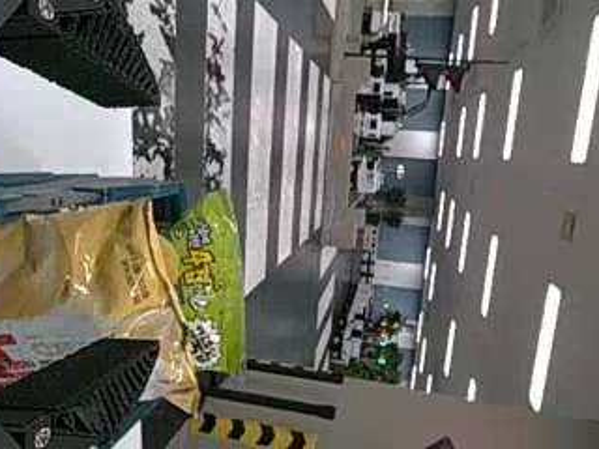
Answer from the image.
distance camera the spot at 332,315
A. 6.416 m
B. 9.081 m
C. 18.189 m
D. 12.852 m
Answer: B. 9.081 m
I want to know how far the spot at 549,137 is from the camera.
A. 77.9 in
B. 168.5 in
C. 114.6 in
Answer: B. 168.5 in
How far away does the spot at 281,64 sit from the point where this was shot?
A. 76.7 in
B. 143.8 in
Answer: B. 143.8 in
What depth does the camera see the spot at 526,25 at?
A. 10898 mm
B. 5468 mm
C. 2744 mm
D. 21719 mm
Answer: B. 5468 mm
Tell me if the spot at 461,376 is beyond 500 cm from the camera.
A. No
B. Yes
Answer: B. Yes
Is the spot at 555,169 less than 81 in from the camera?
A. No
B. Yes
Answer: A. No
